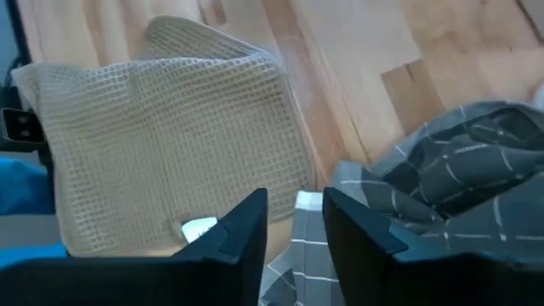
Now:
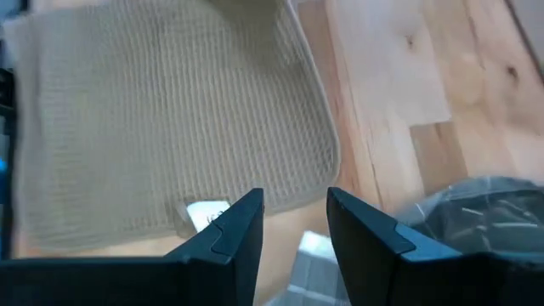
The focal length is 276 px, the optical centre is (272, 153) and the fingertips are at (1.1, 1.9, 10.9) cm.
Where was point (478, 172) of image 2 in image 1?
[453, 101]
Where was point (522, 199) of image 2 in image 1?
[496, 119]
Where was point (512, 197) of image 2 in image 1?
[485, 120]
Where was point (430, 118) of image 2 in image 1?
[400, 62]
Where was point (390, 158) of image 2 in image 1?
[367, 110]
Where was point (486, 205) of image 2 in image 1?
[462, 132]
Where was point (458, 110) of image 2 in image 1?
[427, 47]
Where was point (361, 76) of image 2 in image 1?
[327, 36]
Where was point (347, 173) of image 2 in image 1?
[330, 135]
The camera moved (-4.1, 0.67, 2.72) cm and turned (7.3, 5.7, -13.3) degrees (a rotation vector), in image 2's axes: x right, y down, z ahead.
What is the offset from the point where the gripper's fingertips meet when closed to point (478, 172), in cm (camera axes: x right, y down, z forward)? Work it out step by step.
Match in image 1: (453, 101)
Lens distortion: small
With the camera's turn undone = (453, 101) rotated by (-7.3, -5.7, 13.3) degrees = (418, 175)
Disparity in x = 418 - 478 = -60 px
Pixels from centre = 418 - 272 = 146 px
Depth = (focal length * move right - pixels from centre * move ahead) / disparity = (276 * (-4.1) - 146 * 2.72) / (-60) = (-1131.6 - 397.12) / (-60) = -1528.72 / (-60) = 25.5 cm
Right of the camera: about 19.3 cm
Down from the camera: about 1.7 cm
From the fingertips = (right, down, depth) - fingertips = (19.3, 1.7, 25.5) - (1.1, 1.9, 10.9) = (18.2, -0.2, 14.6) cm
Between the fingers? no
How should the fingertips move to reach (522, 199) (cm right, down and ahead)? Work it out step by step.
Match in image 1: (496, 119)
Lens distortion: small
With the camera's turn undone = (496, 119) rotated by (-7.3, -5.7, 13.3) degrees = (452, 201)
Disparity in x = 452 - 522 = -70 px
Pixels from centre = 452 - 272 = 180 px
Depth = (focal length * move right - pixels from centre * move ahead) / disparity = (276 * (-4.1) - 180 * 2.72) / (-70) = (-1131.6 - 489.6) / (-70) = -1621.2 / (-70) = 23.2 cm
Right of the camera: about 21.3 cm
Down from the camera: about 3.9 cm
From the fingertips = (right, down, depth) - fingertips = (21.3, 3.9, 23.2) - (1.1, 1.9, 10.9) = (20.2, 2.0, 12.3) cm
Between the fingers? no
